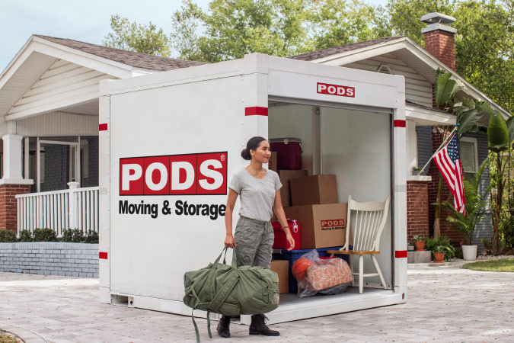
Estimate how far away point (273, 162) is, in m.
9.023
